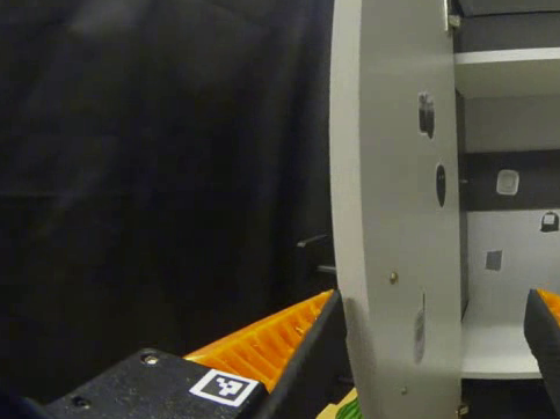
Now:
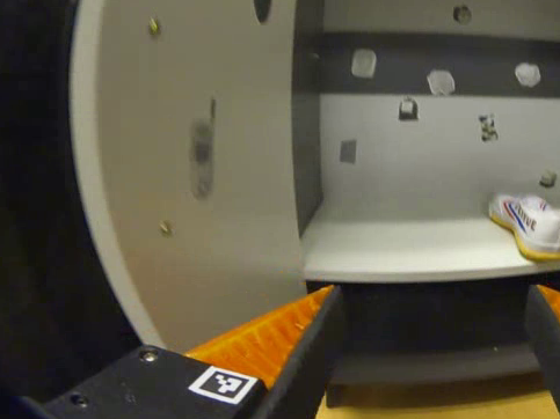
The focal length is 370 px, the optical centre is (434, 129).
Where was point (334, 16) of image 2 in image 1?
[477, 138]
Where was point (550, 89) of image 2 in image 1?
out of view
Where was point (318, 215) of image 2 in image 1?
[467, 321]
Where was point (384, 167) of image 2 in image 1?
[527, 272]
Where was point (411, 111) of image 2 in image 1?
[552, 223]
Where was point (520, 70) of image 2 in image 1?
out of view
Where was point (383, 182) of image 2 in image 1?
[527, 287]
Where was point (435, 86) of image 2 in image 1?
out of view
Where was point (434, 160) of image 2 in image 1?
out of view
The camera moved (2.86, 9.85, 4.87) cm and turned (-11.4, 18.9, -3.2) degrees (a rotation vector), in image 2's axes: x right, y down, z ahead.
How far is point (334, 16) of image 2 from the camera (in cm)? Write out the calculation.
Same point in image 1: (477, 138)
Lens distortion: too large to triangulate
Depth by eye ≈ 56.9 cm
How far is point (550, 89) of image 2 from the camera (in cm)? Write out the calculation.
Same point in image 1: out of view, so can't triangulate
Depth by eye ≈ 65.5 cm
